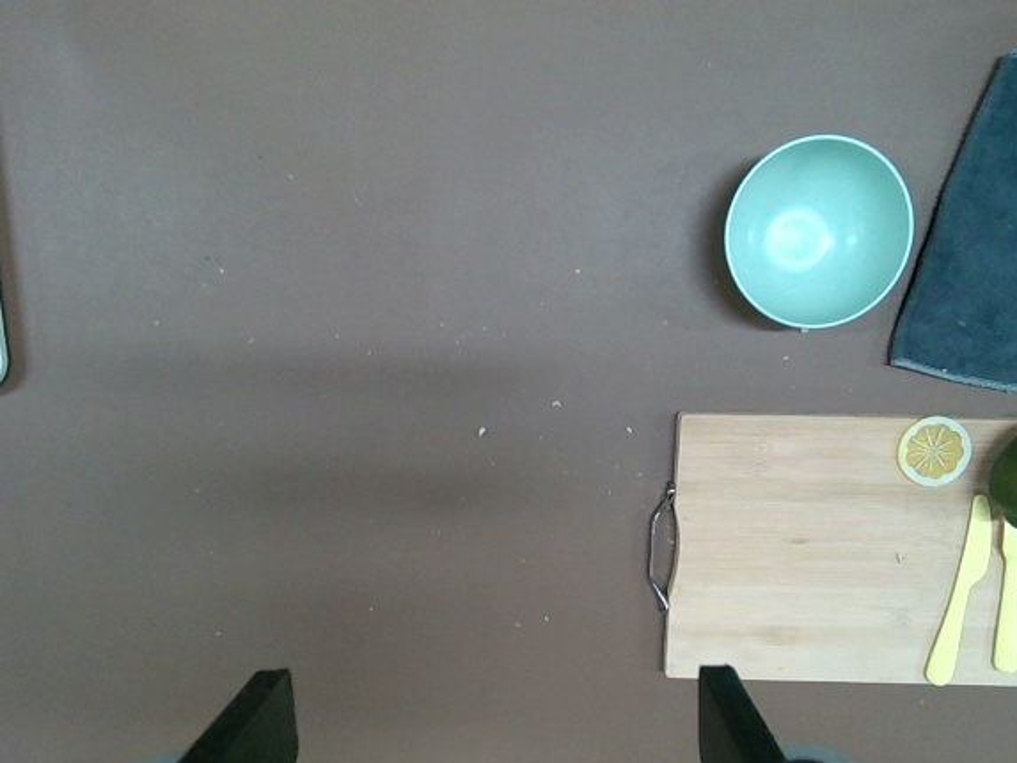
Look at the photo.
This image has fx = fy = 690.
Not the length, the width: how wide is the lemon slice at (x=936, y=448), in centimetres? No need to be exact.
It measures about 6 centimetres.
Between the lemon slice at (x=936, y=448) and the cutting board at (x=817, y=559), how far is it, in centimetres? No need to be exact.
Around 13 centimetres.
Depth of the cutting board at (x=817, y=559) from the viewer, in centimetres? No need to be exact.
Close to 58 centimetres.
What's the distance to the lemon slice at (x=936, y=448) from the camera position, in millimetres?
The camera is 554 millimetres from the lemon slice at (x=936, y=448).
